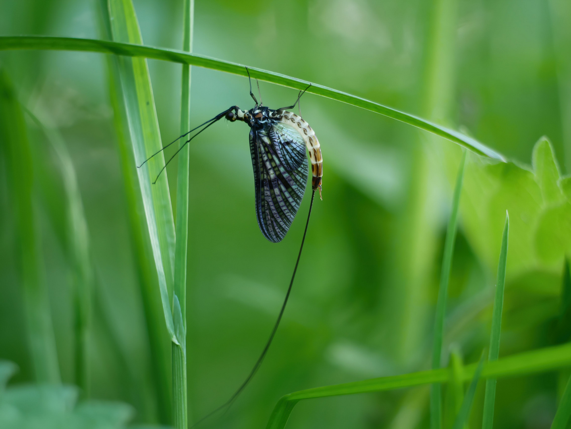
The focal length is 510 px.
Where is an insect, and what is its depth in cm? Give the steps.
Pixel: (272, 178)
Opposite edges: (229, 404), (246, 67)
Span in pixels = sqrt((246 - 229)**2 + (404 - 67)**2) = 337 px
Physical span ~ 5.2 cm
Distance = focal length * physical span / span in pixels = 510 * 5.2 / 337 = 7.9 cm
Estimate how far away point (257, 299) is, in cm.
8.8
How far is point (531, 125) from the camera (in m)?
0.107
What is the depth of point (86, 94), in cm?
10.7
